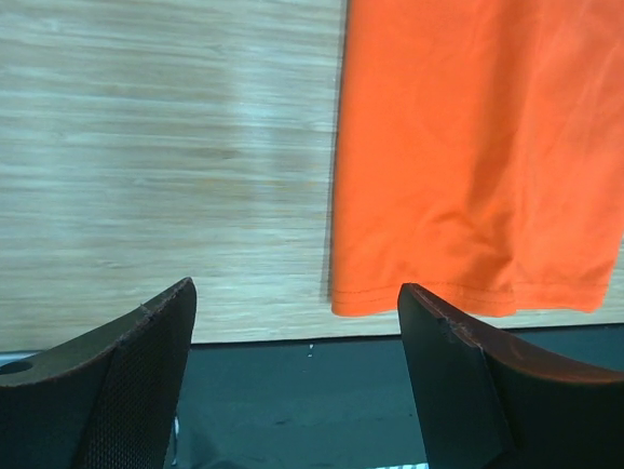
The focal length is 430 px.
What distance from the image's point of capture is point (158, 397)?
10.9cm

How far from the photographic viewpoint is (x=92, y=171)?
21.7 centimetres

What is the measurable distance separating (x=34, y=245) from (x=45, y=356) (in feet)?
0.545

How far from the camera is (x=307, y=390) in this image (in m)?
0.276

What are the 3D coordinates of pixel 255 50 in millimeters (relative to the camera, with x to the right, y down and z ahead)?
(-29, -94, 218)

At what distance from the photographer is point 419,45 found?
234 mm

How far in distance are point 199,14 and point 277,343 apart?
0.620ft

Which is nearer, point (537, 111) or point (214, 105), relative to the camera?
point (214, 105)

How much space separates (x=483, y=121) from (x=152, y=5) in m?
0.188

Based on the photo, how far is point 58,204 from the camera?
218mm

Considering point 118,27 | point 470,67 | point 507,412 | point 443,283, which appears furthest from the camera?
point 443,283

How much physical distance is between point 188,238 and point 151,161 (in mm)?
45

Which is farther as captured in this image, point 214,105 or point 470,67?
point 470,67

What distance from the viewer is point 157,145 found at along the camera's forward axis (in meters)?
0.220

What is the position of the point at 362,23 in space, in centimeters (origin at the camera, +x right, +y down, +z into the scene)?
(2.6, -11.1, 22.5)

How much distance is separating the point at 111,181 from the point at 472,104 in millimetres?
206

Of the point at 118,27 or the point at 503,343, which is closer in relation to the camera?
the point at 503,343

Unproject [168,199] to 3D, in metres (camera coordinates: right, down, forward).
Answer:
(-0.077, -0.019, 0.229)

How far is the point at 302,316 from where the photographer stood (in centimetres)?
26.4

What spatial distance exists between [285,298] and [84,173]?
130 millimetres

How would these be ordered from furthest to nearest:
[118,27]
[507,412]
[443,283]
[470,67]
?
[443,283] → [470,67] → [118,27] → [507,412]

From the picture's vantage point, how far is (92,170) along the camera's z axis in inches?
8.54

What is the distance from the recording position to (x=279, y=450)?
283mm
